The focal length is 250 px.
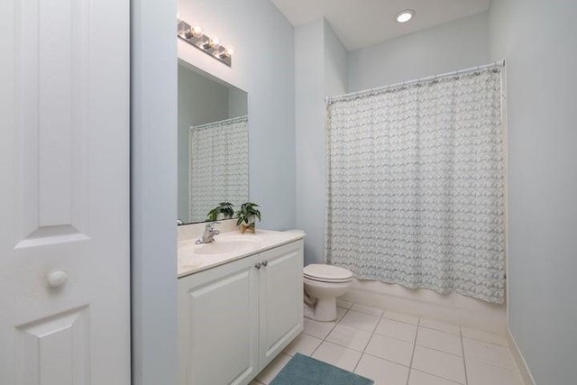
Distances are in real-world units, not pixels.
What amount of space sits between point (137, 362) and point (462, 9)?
3.55 metres

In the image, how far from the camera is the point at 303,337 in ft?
6.18

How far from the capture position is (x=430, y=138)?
6.97 feet

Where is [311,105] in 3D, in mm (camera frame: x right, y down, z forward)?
(240, -903, 2594)

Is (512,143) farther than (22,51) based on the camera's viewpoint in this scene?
Yes

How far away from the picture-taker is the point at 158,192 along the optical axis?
0.79 m

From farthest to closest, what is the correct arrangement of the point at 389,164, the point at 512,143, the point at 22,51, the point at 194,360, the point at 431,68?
the point at 431,68 > the point at 389,164 > the point at 512,143 > the point at 194,360 > the point at 22,51

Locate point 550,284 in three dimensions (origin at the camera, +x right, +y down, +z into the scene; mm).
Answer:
(1200, 421, 1139)

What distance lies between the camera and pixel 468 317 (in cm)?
201

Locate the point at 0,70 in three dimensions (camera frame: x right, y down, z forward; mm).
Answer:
(-626, -265, 540)

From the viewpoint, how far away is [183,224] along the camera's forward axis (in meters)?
1.60

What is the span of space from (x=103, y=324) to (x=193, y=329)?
15.5 inches

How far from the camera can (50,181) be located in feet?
1.99

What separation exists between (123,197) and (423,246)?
2212 mm

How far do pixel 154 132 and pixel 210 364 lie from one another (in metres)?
0.99

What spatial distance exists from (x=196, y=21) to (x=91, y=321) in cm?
175

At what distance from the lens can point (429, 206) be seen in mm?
2115

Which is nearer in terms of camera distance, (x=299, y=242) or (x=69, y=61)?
(x=69, y=61)

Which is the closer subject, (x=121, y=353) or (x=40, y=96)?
(x=40, y=96)

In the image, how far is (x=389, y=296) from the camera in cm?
231

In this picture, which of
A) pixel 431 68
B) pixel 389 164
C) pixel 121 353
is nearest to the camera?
pixel 121 353

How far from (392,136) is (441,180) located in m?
0.56

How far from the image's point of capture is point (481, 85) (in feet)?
6.31
